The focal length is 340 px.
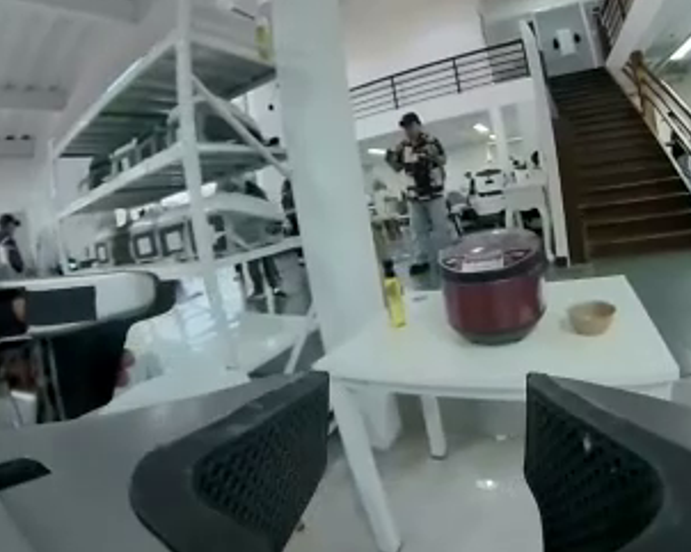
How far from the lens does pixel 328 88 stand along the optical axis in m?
1.364

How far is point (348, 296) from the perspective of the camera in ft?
4.956

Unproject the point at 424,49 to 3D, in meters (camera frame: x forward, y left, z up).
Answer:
(6.511, -1.617, 5.047)

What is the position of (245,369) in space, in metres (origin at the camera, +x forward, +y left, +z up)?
(1.331, 0.378, -0.356)

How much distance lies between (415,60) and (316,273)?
722.6 cm

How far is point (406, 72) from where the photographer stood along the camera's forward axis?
21.890ft

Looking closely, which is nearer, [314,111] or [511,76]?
[314,111]

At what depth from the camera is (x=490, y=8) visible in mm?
5663

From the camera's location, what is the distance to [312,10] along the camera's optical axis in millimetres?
1255

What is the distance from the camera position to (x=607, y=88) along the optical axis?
13.673ft

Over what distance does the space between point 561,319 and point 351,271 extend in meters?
0.911

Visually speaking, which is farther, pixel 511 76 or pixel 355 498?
pixel 511 76

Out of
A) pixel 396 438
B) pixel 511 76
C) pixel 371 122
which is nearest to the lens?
pixel 396 438

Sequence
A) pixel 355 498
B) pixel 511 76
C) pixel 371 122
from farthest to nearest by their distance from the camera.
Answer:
1. pixel 371 122
2. pixel 511 76
3. pixel 355 498

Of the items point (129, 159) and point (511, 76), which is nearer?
point (129, 159)

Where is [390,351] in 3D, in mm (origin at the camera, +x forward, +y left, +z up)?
(893, -111, -196)

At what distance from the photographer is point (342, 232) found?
147.2 centimetres

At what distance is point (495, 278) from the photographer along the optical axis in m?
0.664

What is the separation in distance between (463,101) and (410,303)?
6.616m

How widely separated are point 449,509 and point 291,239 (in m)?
1.250

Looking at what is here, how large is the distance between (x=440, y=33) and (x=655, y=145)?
542.3 centimetres

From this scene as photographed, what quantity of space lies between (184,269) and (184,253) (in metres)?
0.303

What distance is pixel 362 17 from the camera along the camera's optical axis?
6.753m
